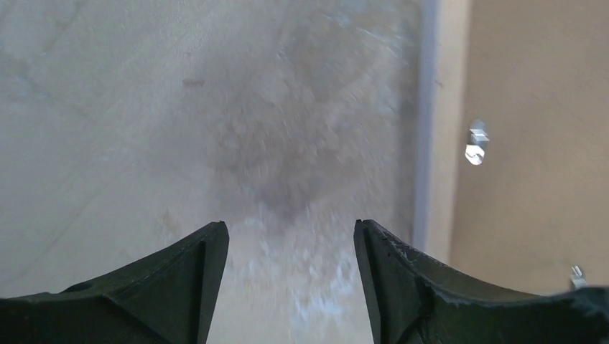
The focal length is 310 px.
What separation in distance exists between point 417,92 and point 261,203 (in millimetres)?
113

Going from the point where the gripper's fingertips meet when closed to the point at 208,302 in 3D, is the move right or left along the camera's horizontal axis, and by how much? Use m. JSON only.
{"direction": "left", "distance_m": 0.032}

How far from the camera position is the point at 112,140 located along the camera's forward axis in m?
0.180

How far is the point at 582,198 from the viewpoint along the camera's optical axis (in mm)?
192

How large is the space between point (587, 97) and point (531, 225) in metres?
0.082

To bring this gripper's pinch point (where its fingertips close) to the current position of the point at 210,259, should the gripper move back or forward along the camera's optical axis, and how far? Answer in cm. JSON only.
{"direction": "back", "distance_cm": 2.7}

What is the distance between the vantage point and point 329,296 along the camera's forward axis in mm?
212

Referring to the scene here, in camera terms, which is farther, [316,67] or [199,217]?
[199,217]

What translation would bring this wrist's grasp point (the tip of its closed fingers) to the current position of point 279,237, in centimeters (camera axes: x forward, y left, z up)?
(5.1, 1.2, -1.5)

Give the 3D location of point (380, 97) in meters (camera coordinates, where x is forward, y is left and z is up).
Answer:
(0.175, -0.040, 0.044)

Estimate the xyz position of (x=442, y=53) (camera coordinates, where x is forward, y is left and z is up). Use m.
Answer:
(0.169, -0.074, 0.067)

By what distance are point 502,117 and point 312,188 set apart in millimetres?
120

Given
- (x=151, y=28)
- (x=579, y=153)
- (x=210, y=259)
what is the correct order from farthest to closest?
(x=579, y=153) → (x=151, y=28) → (x=210, y=259)

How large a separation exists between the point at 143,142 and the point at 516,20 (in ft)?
0.720

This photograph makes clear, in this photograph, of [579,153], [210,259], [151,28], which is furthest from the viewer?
[579,153]

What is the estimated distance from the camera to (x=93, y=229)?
19.5 centimetres

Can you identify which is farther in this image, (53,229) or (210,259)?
(53,229)

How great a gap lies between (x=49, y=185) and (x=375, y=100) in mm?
203

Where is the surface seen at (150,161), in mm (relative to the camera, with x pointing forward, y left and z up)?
(183, 95, 8)

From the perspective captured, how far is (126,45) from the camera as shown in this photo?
0.543ft

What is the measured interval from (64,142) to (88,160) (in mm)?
16

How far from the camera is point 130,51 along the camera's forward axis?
6.55 inches

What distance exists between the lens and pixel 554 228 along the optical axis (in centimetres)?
19.9

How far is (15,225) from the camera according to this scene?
0.194 metres

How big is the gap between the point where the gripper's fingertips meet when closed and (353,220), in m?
0.060

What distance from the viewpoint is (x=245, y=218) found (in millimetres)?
195
